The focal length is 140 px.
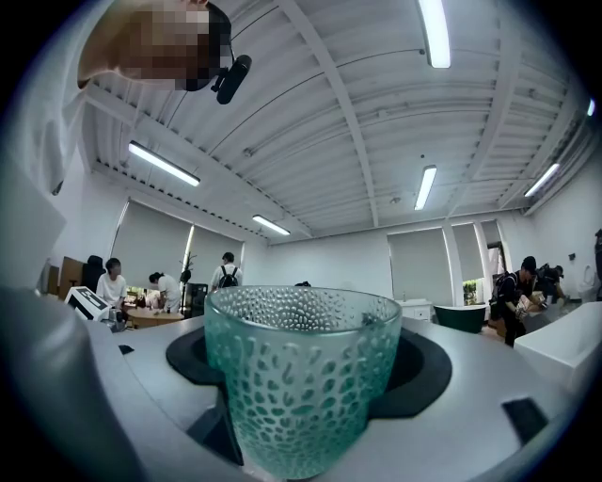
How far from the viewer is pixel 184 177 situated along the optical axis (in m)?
1.566

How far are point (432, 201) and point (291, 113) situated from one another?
3.270 metres

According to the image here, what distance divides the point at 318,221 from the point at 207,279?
3391mm

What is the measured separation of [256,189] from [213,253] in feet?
7.780

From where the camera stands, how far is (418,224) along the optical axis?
10.075 ft

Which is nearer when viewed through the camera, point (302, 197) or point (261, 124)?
point (261, 124)

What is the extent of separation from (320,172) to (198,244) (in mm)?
3435

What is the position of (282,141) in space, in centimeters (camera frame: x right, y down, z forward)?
(-24.5, -125.7, 153.8)

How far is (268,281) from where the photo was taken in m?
4.779

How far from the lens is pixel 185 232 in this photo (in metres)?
2.980

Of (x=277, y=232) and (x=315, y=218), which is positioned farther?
(x=277, y=232)

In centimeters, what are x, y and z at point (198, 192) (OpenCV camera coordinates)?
(-213.8, -103.5, 246.0)

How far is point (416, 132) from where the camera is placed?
1.171 metres

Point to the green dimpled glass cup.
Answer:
(302, 377)

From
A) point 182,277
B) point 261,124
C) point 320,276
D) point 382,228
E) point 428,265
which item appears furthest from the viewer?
point 320,276

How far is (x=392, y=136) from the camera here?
132.1cm

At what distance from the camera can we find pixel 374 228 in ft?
11.207

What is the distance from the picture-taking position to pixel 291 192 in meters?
2.565
